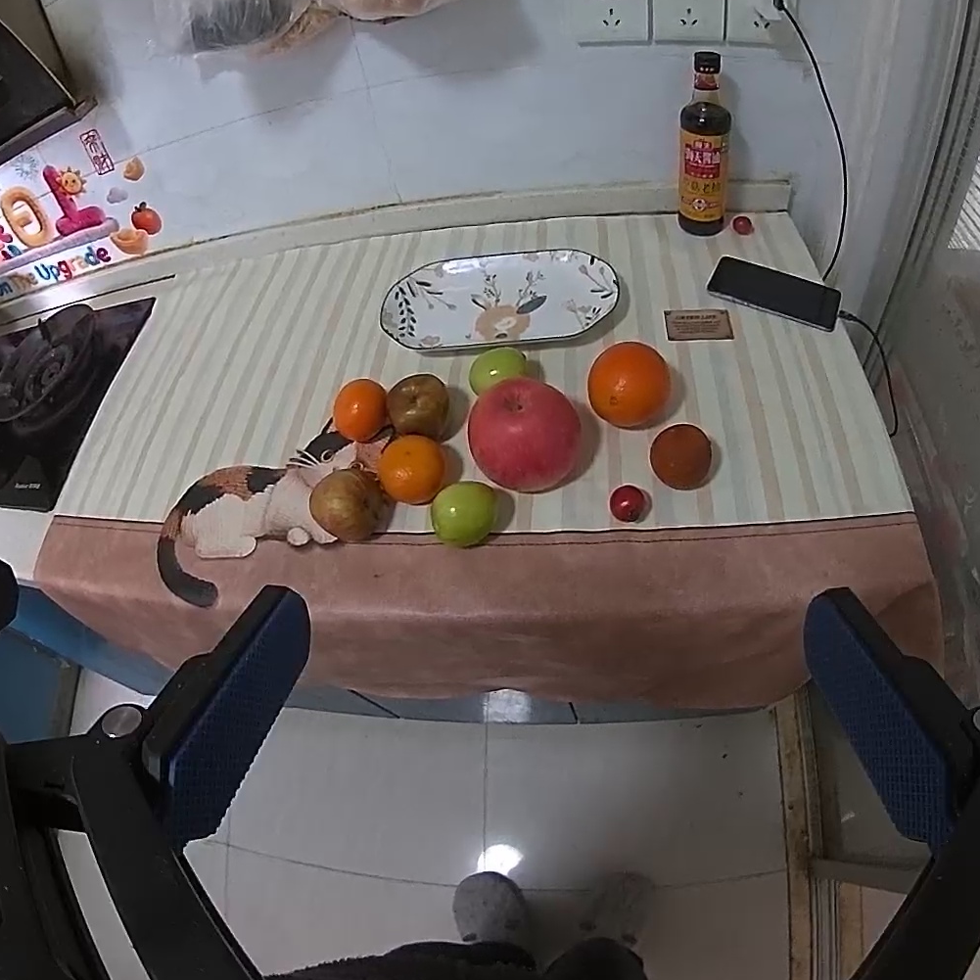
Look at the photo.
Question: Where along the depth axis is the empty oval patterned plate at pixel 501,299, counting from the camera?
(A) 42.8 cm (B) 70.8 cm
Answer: (B) 70.8 cm

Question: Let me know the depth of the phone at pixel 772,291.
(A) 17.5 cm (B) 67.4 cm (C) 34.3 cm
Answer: (B) 67.4 cm

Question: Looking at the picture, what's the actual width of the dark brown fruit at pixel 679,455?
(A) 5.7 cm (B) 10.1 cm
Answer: (A) 5.7 cm

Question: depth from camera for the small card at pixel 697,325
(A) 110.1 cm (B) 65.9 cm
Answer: (B) 65.9 cm

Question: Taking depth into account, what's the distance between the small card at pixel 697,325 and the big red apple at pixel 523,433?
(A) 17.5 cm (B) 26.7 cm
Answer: (B) 26.7 cm

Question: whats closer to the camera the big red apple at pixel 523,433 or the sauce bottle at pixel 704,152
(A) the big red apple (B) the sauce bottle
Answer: (A) the big red apple

